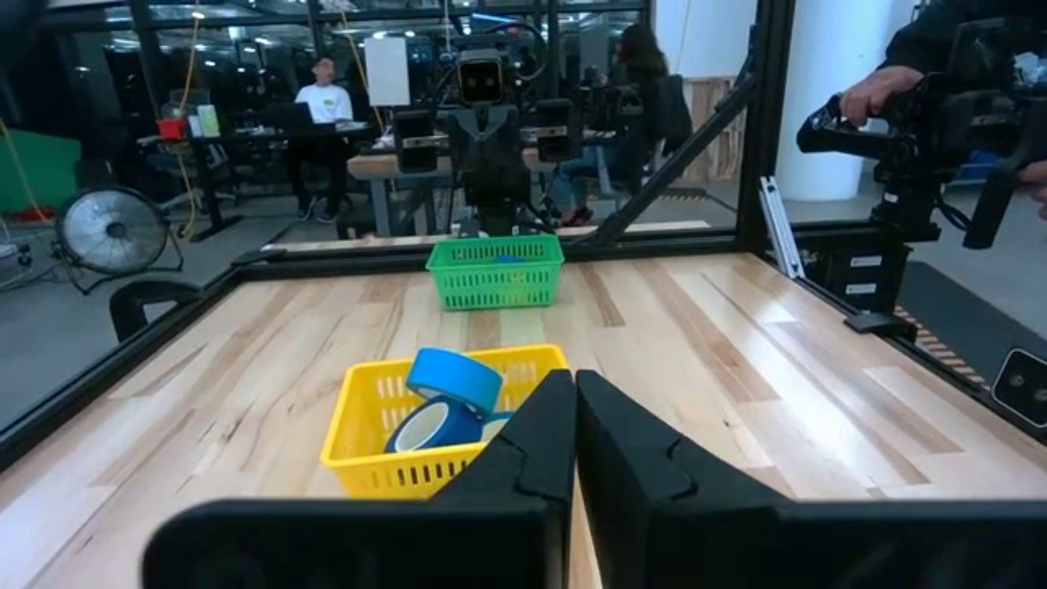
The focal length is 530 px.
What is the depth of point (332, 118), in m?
3.76
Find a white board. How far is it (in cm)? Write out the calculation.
Pixel: (383, 49)
Edges: (384, 38), (389, 105)
Span in the image = sqrt((389 - 384)^2 + (105 - 38)^2) = 67 px
Actual span: about 24.6 cm
Depth = focal length * actual span / span in the image = 530 * 24.6 / 67 = 194.6 cm
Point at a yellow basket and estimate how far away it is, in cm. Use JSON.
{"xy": [404, 475], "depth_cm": 28.9}
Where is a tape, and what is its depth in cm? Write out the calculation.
Pixel: (449, 375)
Edges: (413, 365), (498, 395)
Span in the image = sqrt((498 - 413)^2 + (395 - 365)^2) = 90 px
Actual span: about 5.7 cm
Depth = focal length * actual span / span in the image = 530 * 5.7 / 90 = 33.6 cm
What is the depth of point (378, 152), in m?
1.97
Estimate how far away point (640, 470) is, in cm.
6.6
